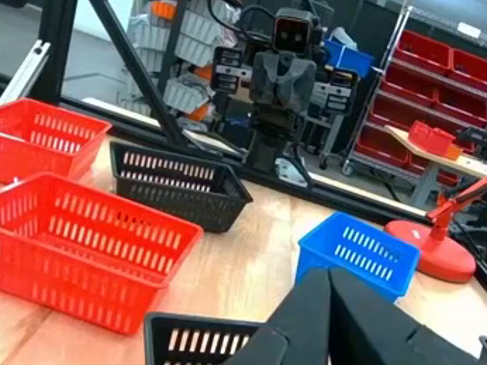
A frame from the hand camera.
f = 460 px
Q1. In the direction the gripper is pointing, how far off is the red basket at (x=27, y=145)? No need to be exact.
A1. about 34 cm

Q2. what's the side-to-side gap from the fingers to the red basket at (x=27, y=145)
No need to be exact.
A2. 26 cm left

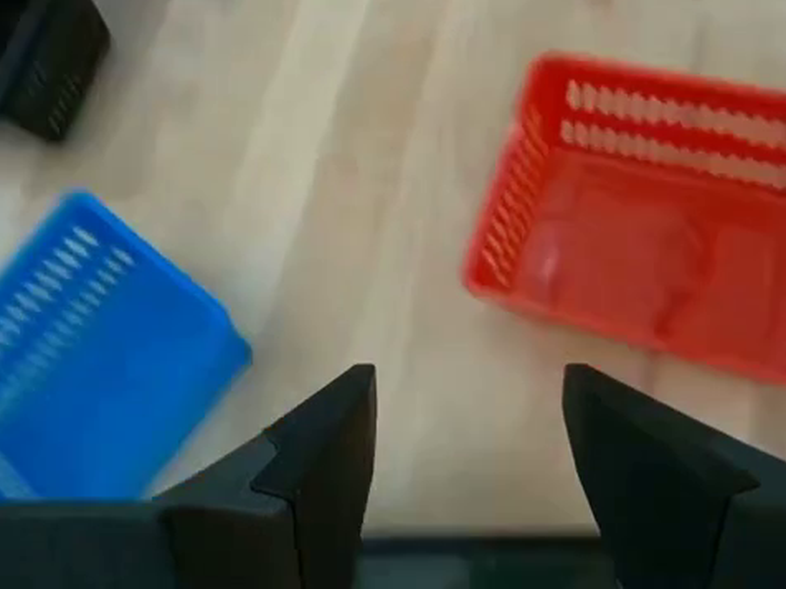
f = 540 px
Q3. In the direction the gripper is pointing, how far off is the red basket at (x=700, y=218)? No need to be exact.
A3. about 16 cm

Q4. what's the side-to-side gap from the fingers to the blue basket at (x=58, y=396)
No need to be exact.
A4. 21 cm left

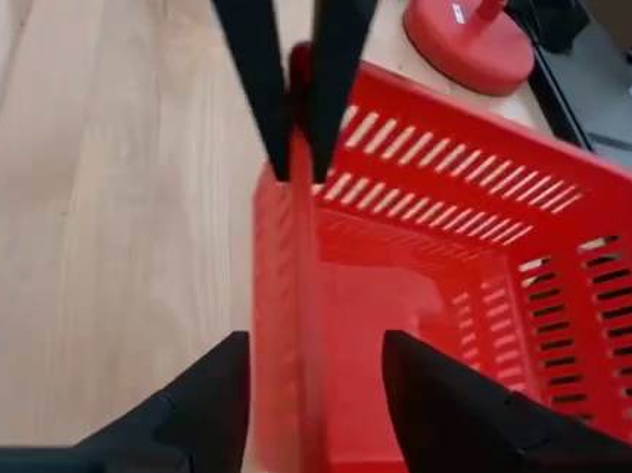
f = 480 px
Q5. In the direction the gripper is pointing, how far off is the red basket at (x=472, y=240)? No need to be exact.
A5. about 11 cm

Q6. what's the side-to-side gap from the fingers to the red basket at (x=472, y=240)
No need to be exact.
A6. 8 cm right

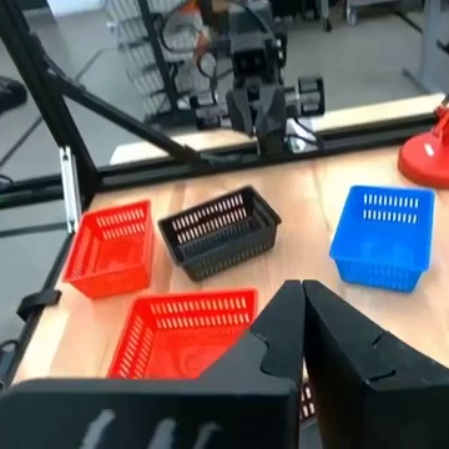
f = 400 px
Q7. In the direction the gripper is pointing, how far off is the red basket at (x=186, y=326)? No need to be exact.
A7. about 33 cm

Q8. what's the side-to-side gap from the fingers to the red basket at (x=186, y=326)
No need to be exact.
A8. 10 cm left

